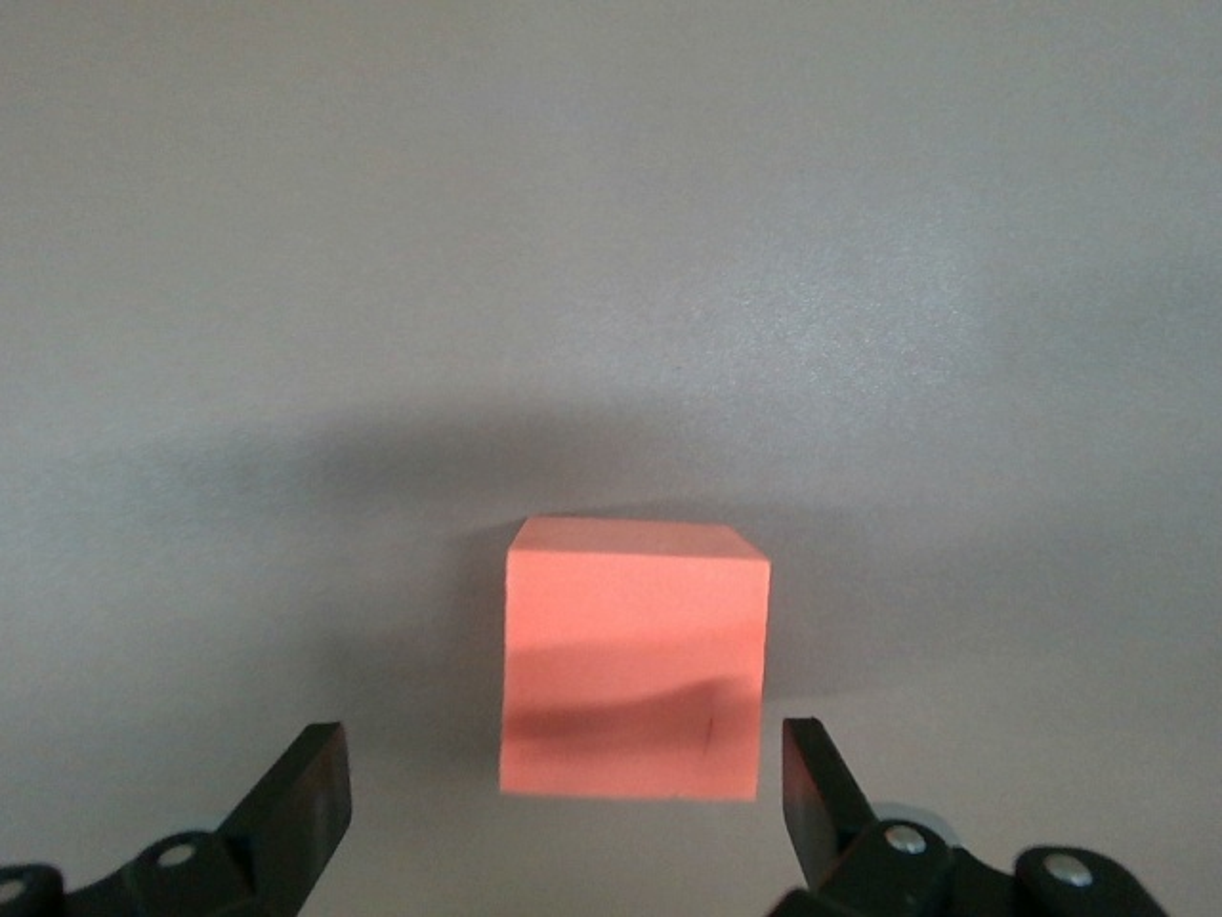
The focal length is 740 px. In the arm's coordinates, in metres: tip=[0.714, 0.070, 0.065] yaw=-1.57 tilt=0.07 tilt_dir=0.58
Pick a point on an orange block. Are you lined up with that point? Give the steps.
Orange block: at (636, 660)
Where the gripper would land: (572, 707)
Offset right in the picture ≈ 0.016 m
Offset up in the picture ≈ 0.012 m
Picture right, in the arm's axes = (cos(yaw), sin(yaw)) = (cos(-1.57), sin(-1.57)) = (0.001, -1.000)
Picture up, in the arm's axes = (-sin(yaw), cos(yaw)) = (1.000, 0.001)
Move = offset right * picture right + offset up * picture up = 0.016 * (0.001, -1.000) + 0.012 * (1.000, 0.001) = (0.012, -0.016) m
New position = tip + move = (0.714, 0.070) + (0.012, -0.016) = (0.726, 0.054) m
Length of the move = sqrt(0.012^2 + (-0.016)^2) = 0.02000 m
Lined up (within 0.02 m)? 0.02000 >= 0.02, so no
